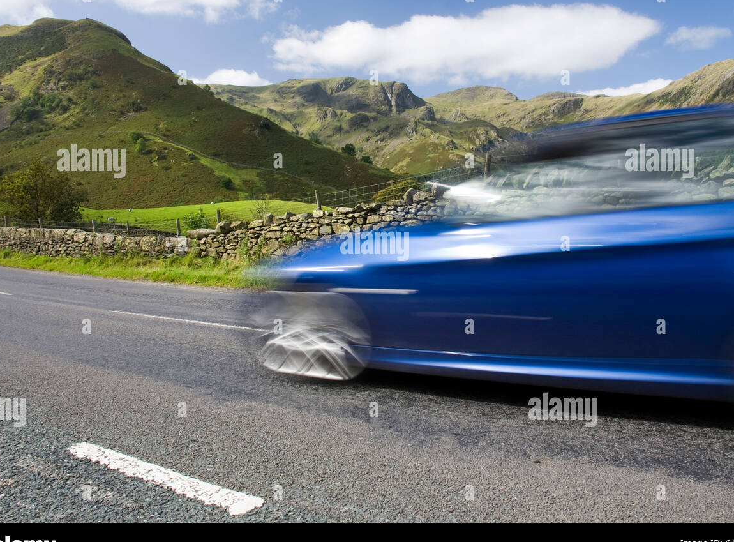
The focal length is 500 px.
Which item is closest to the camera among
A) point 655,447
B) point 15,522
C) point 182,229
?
point 15,522

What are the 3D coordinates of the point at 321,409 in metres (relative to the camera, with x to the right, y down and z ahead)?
(-0.30, 0.91, 3.31)

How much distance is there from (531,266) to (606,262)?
409 mm

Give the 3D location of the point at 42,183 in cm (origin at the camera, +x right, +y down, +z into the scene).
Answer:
(-1858, -500, 2919)

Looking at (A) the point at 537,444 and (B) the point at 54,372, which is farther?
(B) the point at 54,372

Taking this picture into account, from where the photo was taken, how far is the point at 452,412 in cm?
318

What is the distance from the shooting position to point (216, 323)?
647 cm

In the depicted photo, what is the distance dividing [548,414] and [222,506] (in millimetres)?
1975

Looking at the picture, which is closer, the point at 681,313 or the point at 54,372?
the point at 681,313

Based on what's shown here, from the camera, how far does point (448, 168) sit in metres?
7.22

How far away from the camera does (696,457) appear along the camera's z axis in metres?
2.46

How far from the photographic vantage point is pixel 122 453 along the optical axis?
8.87ft

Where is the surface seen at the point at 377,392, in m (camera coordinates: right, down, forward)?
(0.08, 0.87, 3.60)

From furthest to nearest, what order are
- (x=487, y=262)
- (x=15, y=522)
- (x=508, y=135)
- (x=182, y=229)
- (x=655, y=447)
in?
(x=182, y=229)
(x=508, y=135)
(x=487, y=262)
(x=655, y=447)
(x=15, y=522)

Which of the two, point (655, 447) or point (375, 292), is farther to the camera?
point (375, 292)

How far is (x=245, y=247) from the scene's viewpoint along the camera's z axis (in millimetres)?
13210

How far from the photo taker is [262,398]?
3.58m

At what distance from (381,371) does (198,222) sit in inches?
682

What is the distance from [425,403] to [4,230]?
26526 millimetres

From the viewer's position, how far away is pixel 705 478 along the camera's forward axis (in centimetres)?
227

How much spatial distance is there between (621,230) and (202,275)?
1063 centimetres

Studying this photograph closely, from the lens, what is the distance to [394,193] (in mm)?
12698

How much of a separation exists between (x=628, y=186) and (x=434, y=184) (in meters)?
2.04
